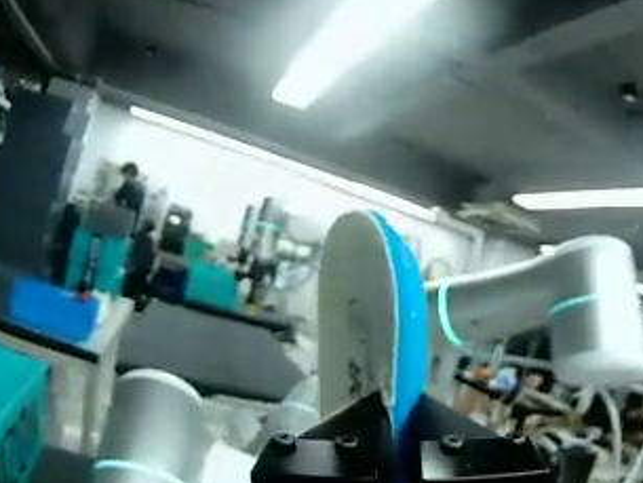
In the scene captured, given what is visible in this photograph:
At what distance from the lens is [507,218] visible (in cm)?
464.6

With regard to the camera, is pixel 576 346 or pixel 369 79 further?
pixel 369 79

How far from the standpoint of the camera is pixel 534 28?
6.731 feet

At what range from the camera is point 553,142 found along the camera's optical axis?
134.55 inches

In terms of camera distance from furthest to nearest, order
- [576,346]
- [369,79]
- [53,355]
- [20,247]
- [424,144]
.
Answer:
[424,144]
[369,79]
[20,247]
[53,355]
[576,346]

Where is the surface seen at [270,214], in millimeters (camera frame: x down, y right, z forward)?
(-99, -187, 1632)

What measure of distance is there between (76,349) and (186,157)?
3.51 meters

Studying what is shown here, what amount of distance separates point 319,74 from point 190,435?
269.2 centimetres

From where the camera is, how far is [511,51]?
229.0 cm

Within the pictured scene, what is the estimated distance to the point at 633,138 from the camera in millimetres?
2883

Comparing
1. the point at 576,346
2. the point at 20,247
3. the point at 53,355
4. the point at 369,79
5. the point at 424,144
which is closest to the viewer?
the point at 576,346

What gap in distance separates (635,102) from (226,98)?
3.96 metres

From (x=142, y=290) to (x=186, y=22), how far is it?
2.40 m

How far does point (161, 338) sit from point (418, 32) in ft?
8.24

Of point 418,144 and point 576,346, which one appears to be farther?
point 418,144

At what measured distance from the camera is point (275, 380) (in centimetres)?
159.8

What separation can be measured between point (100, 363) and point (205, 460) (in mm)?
1073

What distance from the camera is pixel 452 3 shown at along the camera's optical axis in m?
2.43

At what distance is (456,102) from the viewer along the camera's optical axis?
340.9 cm

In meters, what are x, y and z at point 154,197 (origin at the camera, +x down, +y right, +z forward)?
(-0.423, -1.649, 4.162)

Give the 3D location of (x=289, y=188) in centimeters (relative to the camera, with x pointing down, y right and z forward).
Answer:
(-54.8, -33.7, 466.3)

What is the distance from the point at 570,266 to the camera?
46.9 cm

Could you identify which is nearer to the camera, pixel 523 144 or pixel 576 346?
pixel 576 346
